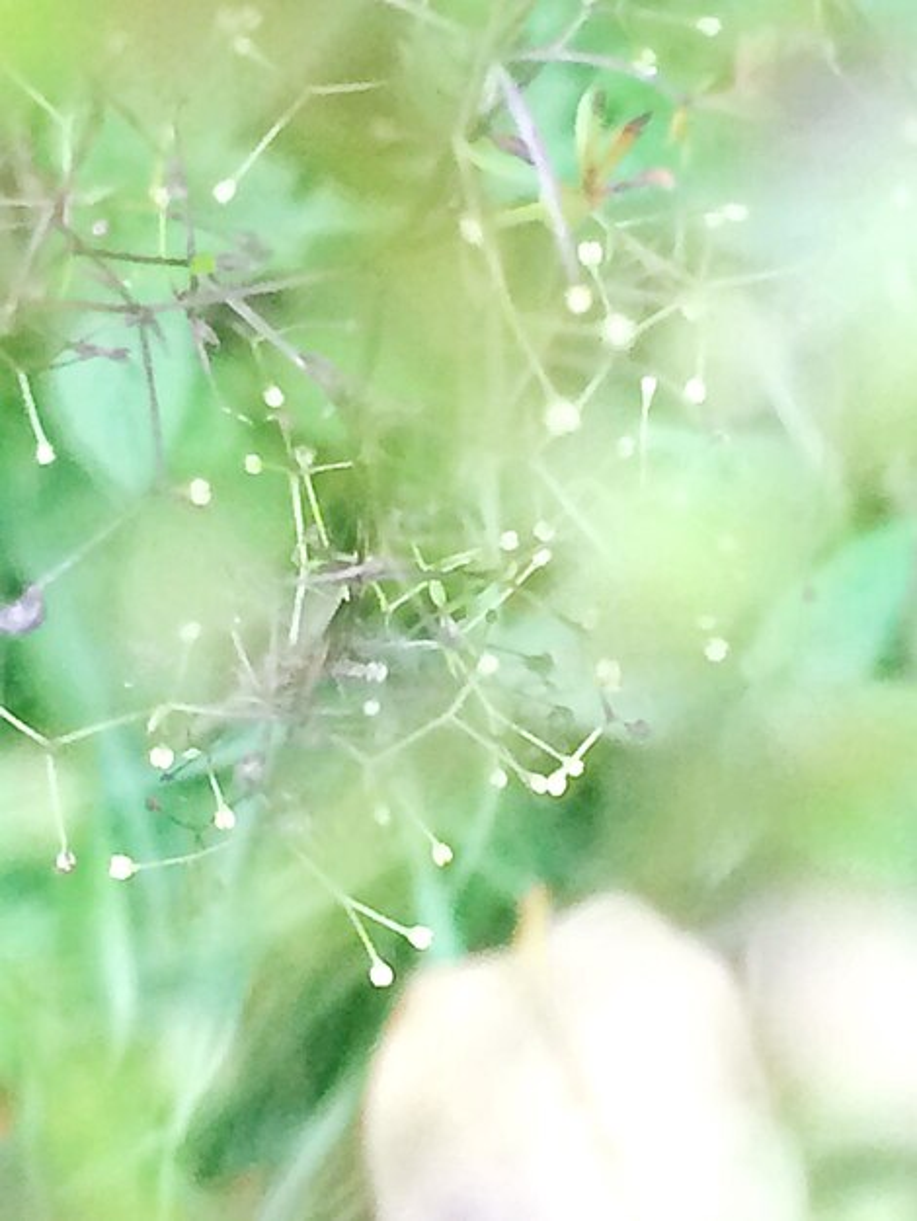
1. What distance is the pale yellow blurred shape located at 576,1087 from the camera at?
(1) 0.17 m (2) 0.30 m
1
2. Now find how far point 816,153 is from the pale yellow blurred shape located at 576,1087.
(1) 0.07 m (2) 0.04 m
1
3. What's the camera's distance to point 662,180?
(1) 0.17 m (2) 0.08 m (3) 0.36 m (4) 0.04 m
1
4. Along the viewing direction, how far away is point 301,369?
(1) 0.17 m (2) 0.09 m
1
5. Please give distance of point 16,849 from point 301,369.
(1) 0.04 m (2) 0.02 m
1
